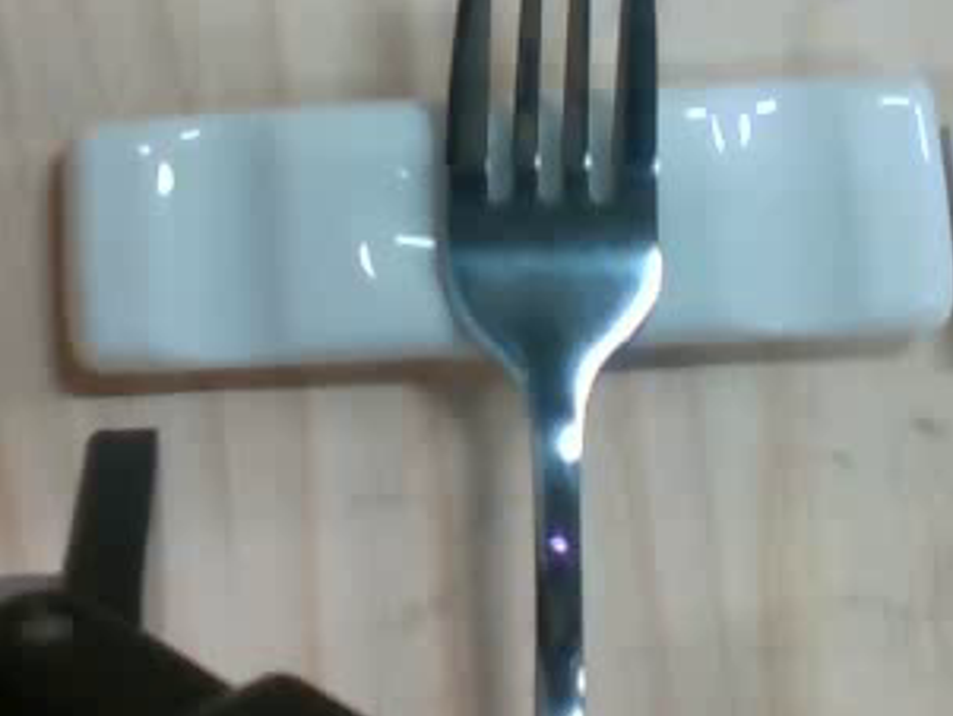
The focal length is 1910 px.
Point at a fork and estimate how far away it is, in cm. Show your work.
Location: (555, 267)
Opposite edges: (451, 304), (653, 304)
Span in the image = 653 − 451 = 202 px
True span ≈ 2.6 cm
Distance from the camera = focal length × true span ÷ span in the image = 1910 × 2.6 ÷ 202 = 24.6 cm
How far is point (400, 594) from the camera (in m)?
0.25
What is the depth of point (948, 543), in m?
0.25
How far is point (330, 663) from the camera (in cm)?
25.1
